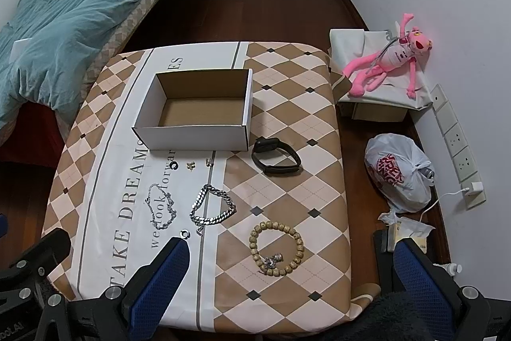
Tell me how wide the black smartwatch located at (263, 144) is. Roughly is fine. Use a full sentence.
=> To fit around the black smartwatch located at (263, 144), the fingers should spread 5cm.
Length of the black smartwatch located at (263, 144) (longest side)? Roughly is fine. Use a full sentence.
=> The estimated length of the black smartwatch located at (263, 144) is 8cm.
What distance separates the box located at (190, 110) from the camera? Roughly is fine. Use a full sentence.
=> The camera sees the box located at (190, 110) at a depth of 42cm.
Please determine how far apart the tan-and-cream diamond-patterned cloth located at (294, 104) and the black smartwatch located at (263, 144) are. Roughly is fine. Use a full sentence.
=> The actual distance between the tan-and-cream diamond-patterned cloth located at (294, 104) and the black smartwatch located at (263, 144) is close to 12cm.
